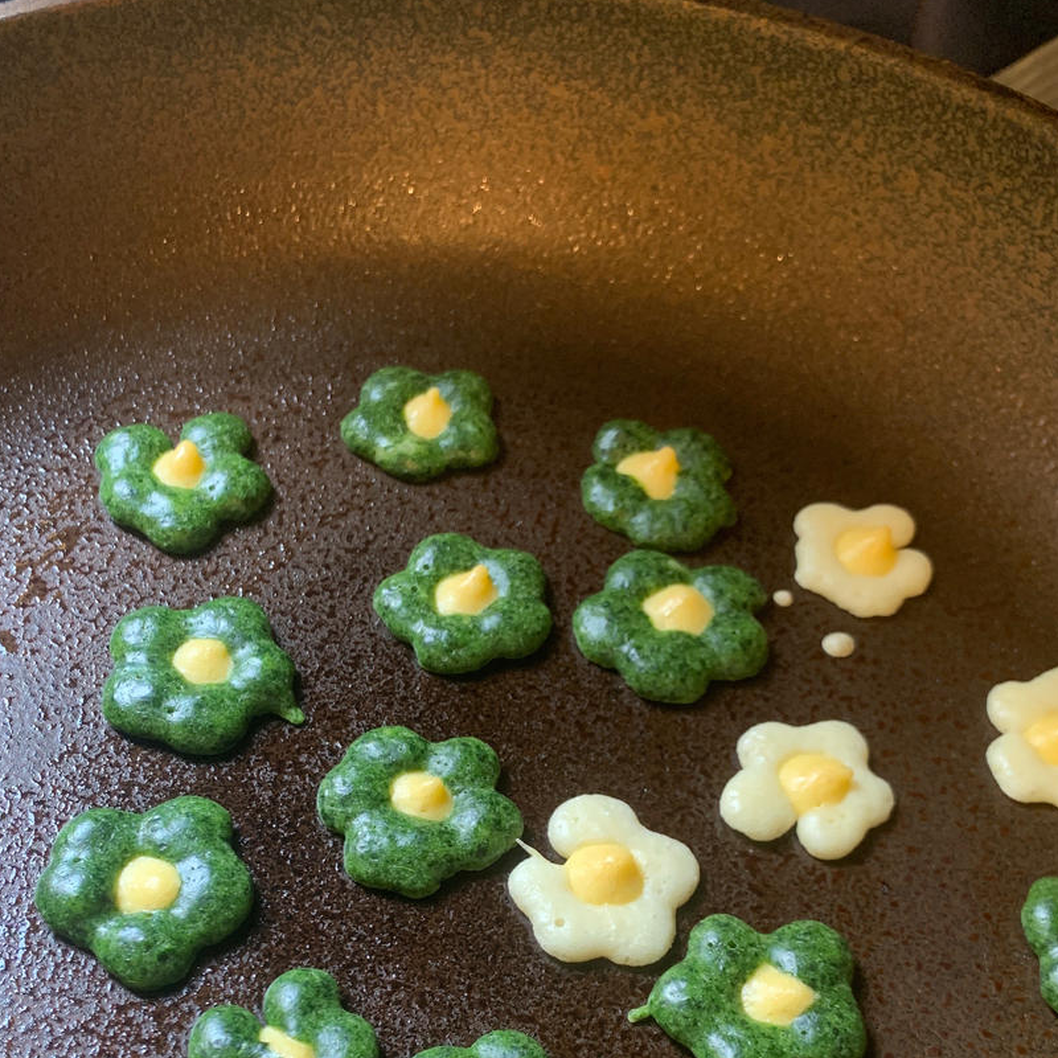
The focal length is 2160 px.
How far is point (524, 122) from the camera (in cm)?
41.5
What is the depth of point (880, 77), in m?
0.399
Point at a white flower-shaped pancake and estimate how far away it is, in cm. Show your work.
Location: (603, 884)
Edge pixels: (512, 868), (687, 899)
Apparent size = √((687 − 512)² + (899 − 868)²) = 178 px
Actual size ≈ 3.0 cm
Depth = focal length × actual size ÷ apparent size = 2160 × 3.0 ÷ 178 = 36.4 cm
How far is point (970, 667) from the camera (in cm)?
39.2
